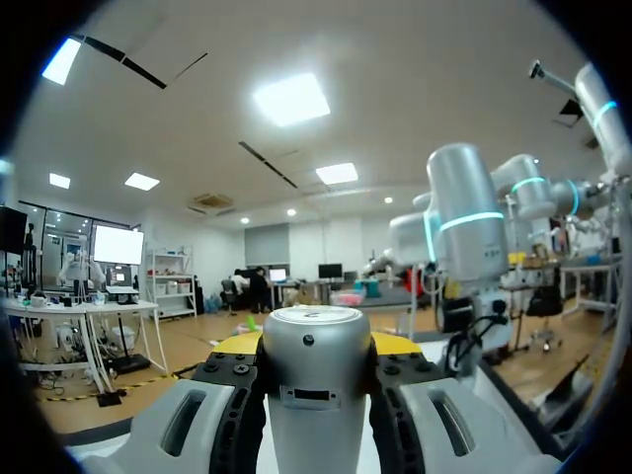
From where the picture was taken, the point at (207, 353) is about 7.0 feet away.
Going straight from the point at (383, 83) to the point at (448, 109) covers 2.9 feet.
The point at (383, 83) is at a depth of 4.8 feet.
